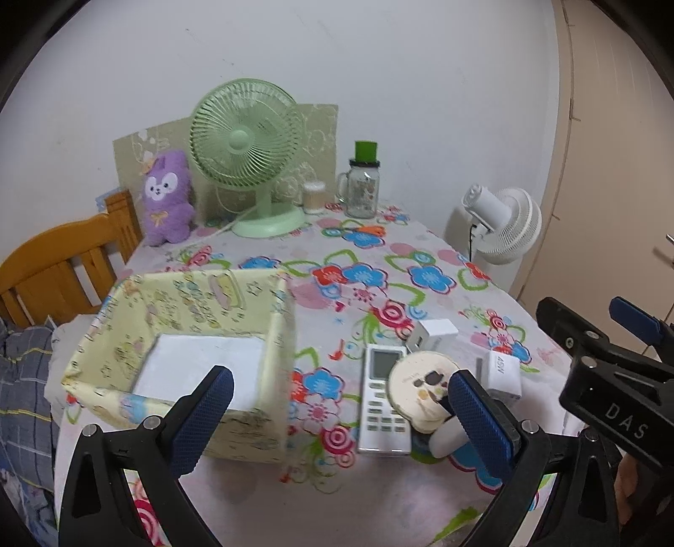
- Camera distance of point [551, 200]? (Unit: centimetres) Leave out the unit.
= 85.4
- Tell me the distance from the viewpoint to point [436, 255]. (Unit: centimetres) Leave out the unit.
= 47.3
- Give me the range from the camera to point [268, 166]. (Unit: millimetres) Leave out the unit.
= 399
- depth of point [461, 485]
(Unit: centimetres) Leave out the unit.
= 16.0
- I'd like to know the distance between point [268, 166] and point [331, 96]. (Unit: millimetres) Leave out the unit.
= 314
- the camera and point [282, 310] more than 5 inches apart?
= Yes.
